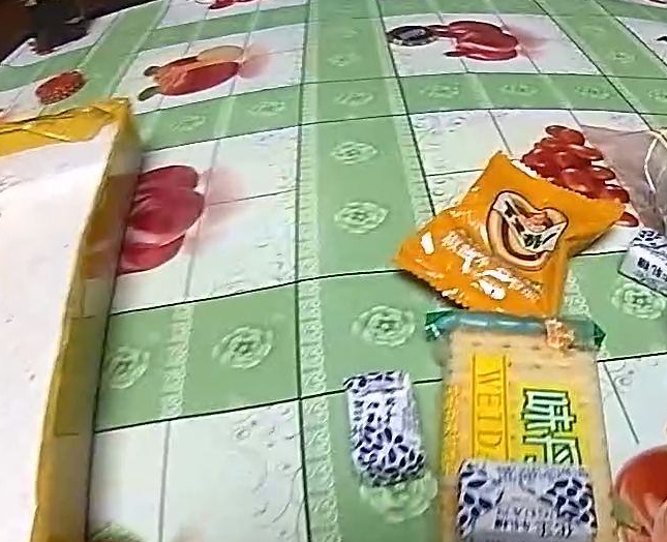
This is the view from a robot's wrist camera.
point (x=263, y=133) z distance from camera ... 35 cm
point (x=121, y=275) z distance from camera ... 27 cm
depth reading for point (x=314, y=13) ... 52 cm
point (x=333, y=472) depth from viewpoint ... 19 cm
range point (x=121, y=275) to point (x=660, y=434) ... 23 cm
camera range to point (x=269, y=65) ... 44 cm
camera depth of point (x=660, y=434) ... 18 cm
